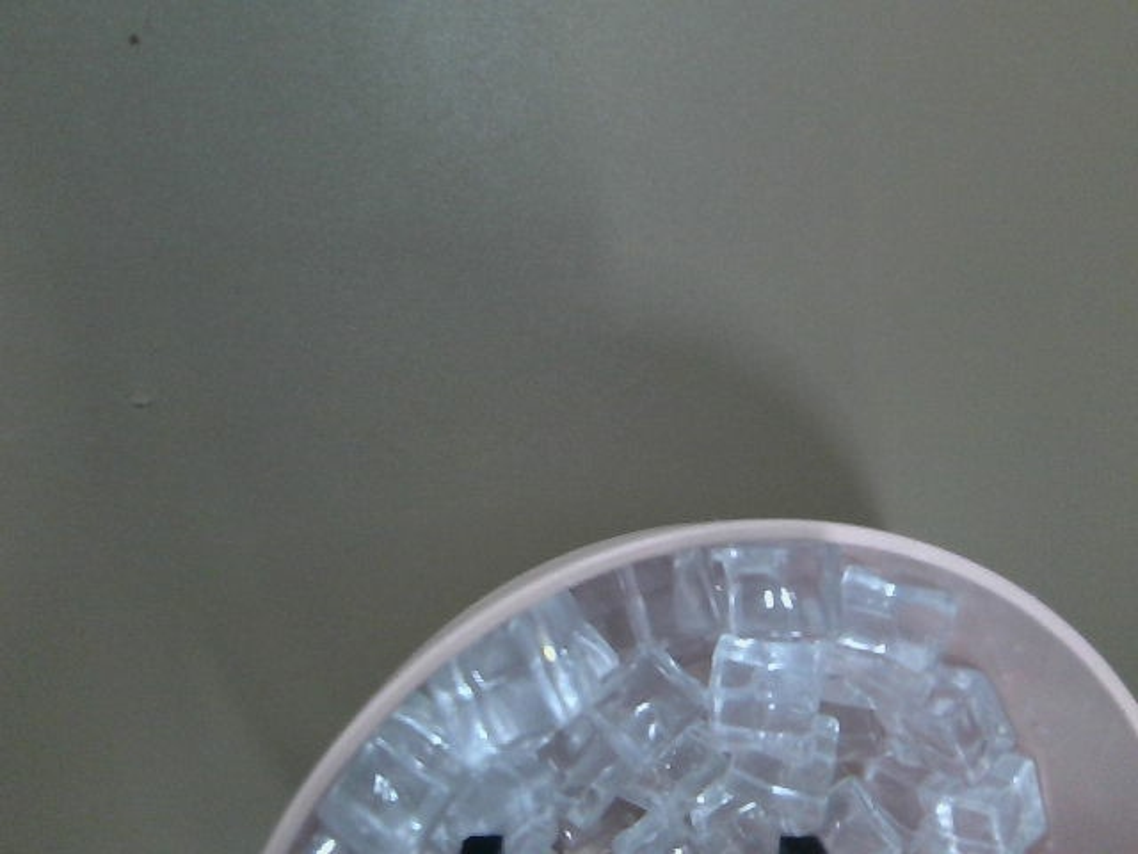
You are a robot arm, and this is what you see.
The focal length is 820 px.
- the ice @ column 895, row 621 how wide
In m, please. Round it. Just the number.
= 0.02
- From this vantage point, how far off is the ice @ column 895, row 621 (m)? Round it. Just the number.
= 0.20
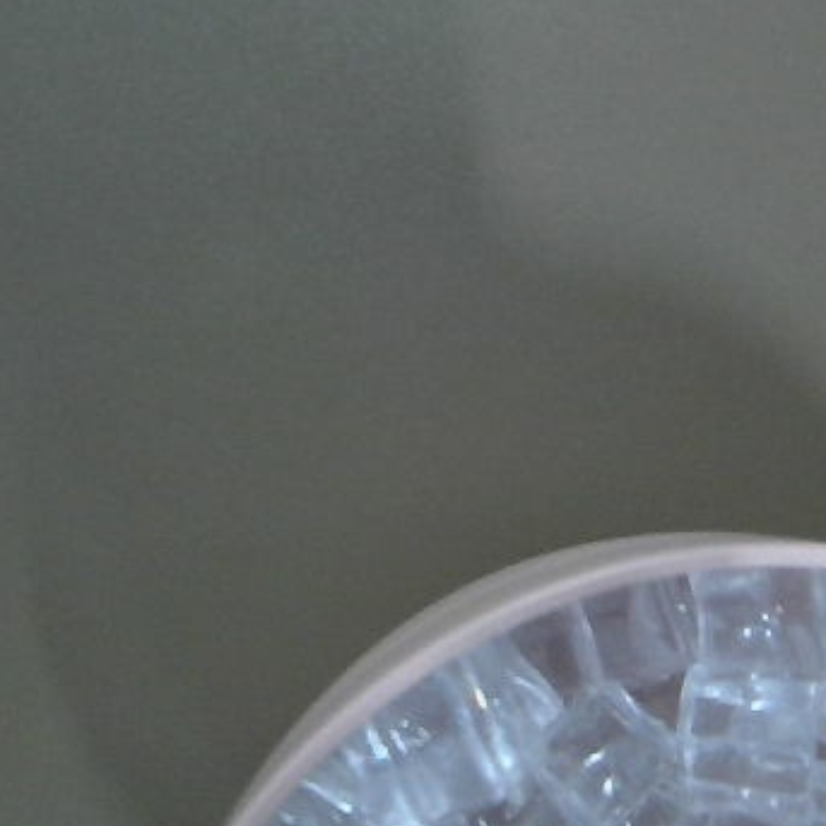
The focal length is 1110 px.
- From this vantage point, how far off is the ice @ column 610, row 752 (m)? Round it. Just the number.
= 0.20
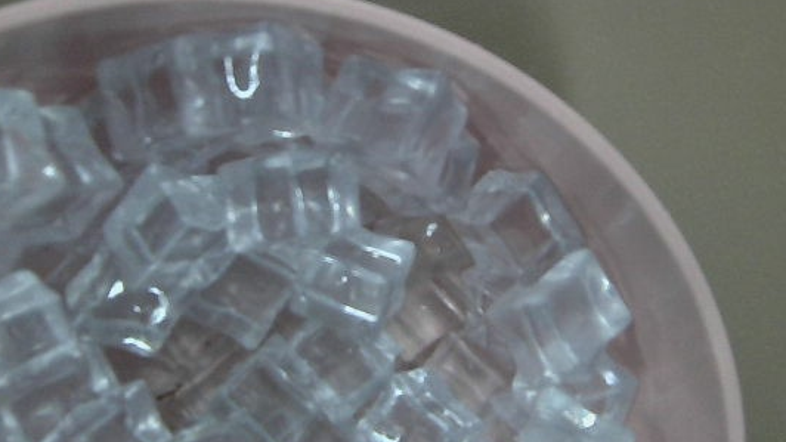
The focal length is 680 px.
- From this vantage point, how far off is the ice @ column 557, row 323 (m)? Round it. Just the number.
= 0.17
